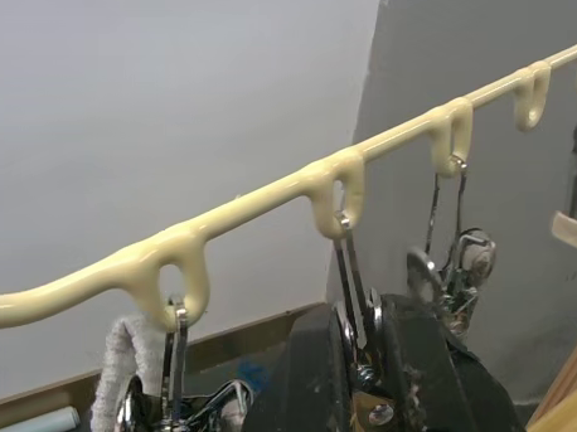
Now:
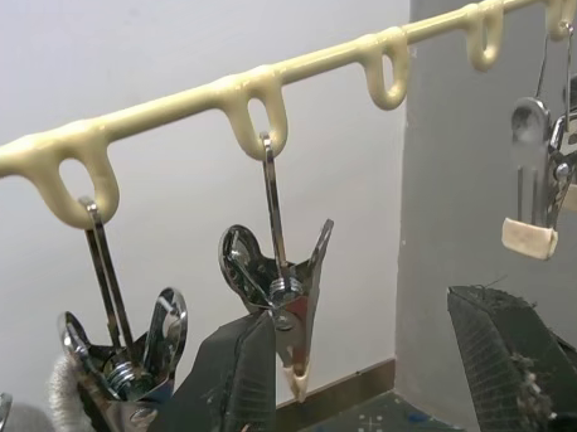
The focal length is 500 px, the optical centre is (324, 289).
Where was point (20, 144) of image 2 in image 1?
moved
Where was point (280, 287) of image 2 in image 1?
moved
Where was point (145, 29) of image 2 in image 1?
out of view
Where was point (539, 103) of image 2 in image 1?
moved
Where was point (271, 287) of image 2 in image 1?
moved
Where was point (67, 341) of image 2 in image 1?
moved
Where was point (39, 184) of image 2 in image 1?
moved
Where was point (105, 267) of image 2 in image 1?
moved
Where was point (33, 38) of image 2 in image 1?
out of view
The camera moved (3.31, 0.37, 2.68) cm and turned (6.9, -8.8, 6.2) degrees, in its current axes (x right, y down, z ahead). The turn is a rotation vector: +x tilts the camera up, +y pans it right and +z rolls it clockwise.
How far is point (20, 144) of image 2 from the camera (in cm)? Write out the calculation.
In image 1: it moved, so can't triangulate
Estimated depth ≈ 9.3 cm
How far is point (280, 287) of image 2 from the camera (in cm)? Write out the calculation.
In image 1: it moved, so can't triangulate
Estimated depth ≈ 11.9 cm
